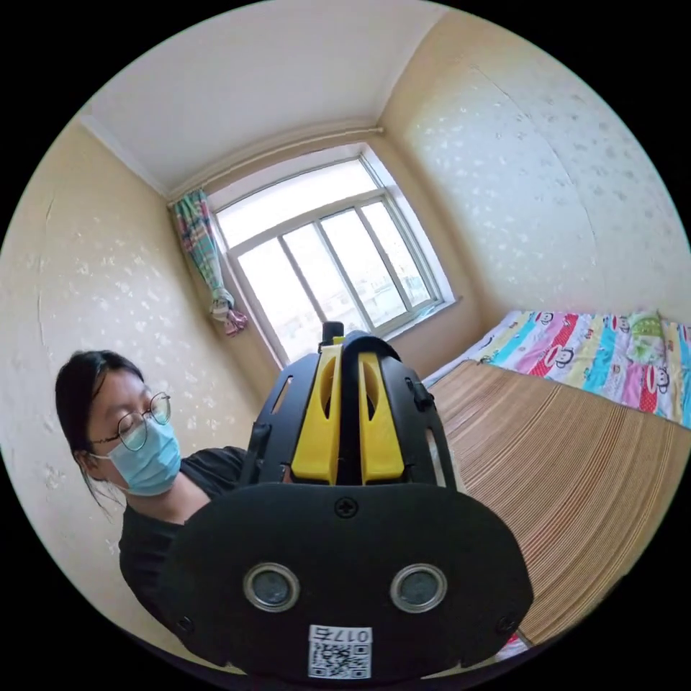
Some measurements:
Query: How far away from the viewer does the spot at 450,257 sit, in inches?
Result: 65.8 in
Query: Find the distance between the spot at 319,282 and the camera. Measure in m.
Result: 1.695 m
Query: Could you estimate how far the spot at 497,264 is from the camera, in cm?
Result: 134.2 cm
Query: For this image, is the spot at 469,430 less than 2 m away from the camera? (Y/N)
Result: Y
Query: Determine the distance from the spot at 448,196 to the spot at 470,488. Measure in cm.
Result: 214.7 cm
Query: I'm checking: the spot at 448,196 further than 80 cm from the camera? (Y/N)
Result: Y
